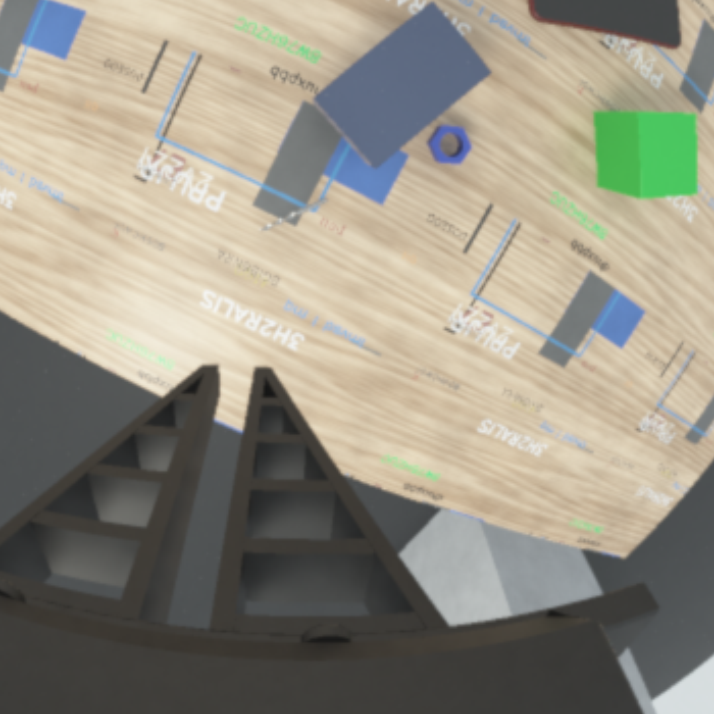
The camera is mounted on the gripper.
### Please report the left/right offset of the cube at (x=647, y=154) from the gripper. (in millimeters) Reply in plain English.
The sideways correction needed to align the end effector with the cube at (x=647, y=154) is 248 millimeters right.

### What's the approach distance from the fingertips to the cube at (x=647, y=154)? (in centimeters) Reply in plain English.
The cube at (x=647, y=154) lies ahead of the gripper tips, along the gripper axis, by 15.8 centimeters.

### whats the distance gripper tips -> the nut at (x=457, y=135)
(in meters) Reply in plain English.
Measured at the fingertips, my distance to the nut at (x=457, y=135) is 0.254 meters.

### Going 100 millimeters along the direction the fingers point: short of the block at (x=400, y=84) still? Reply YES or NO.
YES

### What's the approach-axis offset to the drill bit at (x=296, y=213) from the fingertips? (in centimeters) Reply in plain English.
The forward offset of the drill bit at (x=296, y=213) from the gripper's fingertips along the tool axis is 22.4 centimeters.

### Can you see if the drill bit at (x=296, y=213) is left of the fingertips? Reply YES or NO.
NO

